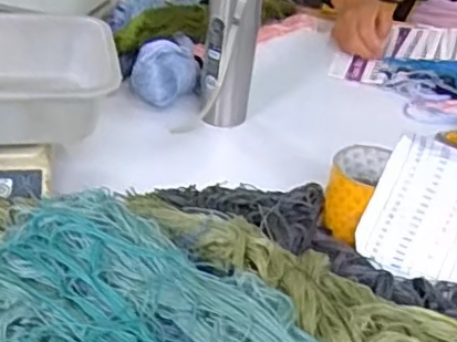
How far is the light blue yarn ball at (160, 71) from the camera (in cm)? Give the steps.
Opposite edges: (163, 38), (163, 108)
True size ~ 9.6 cm
Apparent size = 108 - 38 = 70 px
Focal length ~ 660 px
Distance = focal length * true size / apparent size = 660 * 9.6 / 70 = 90.5 cm
